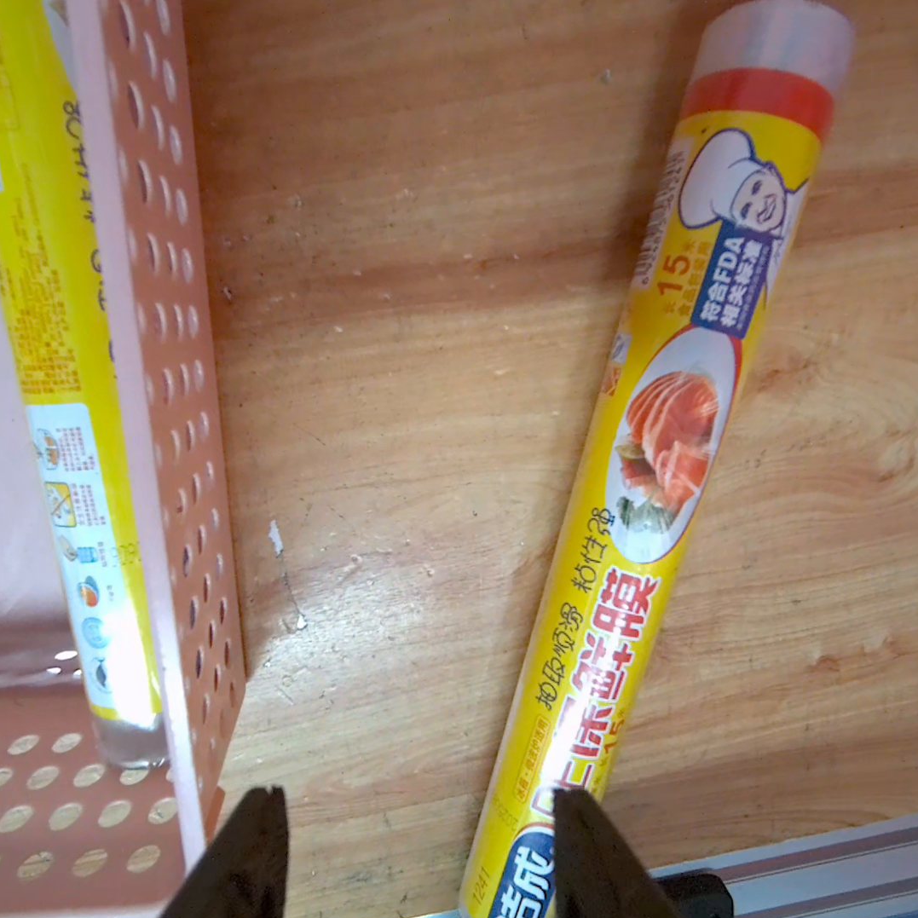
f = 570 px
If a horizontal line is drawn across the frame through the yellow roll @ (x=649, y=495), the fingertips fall below it.
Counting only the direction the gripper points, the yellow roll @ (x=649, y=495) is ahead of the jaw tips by 9.8 centimetres.
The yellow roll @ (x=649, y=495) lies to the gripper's right.
